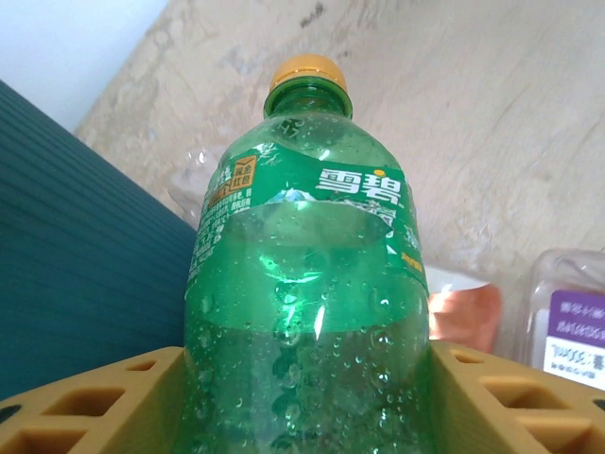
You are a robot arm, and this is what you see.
**Question:** Looking at this photo, is the point at x=561, y=171 farther from the camera than the orange-yellow cap at pixel x=309, y=67? Write 1 for yes and 0 for no.
**Answer:** 1

**Question:** What depth would a depth sensor at the camera report for the point at x=23, y=355?
**Answer:** About 10.3 centimetres.

**Question:** Now determine: the point at x=582, y=259 or the point at x=405, y=89, which is farther from the camera?
**Answer:** The point at x=405, y=89.

**Question:** Could you estimate how far the point at x=445, y=280 is from the camera?
**Answer:** About 13.4 centimetres.

**Question:** What depth would a depth sensor at the camera report for the point at x=566, y=135?
**Answer:** About 19.9 centimetres.

**Question:** Could you estimate how far the point at x=195, y=43 is from the camera?
**Answer:** About 41.9 centimetres.

**Question:** dist the orange-yellow cap at pixel x=309, y=67 to the point at x=561, y=171?
**Answer:** About 15.1 centimetres.

